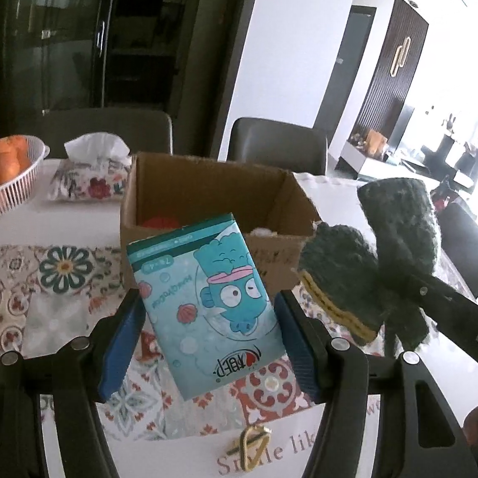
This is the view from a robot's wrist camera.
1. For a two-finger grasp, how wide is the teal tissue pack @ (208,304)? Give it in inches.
Approximately 1.9 inches.
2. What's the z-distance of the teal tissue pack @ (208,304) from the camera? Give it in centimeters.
Approximately 10.0 centimeters.
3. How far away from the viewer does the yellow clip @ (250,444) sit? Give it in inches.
Approximately 8.1 inches.
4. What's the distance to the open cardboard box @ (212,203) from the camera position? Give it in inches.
Approximately 16.0 inches.
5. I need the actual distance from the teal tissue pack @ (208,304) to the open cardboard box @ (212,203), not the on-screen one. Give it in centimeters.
Approximately 31.4 centimeters.
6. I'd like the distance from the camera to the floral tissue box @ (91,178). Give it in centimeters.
Approximately 44.6 centimeters.
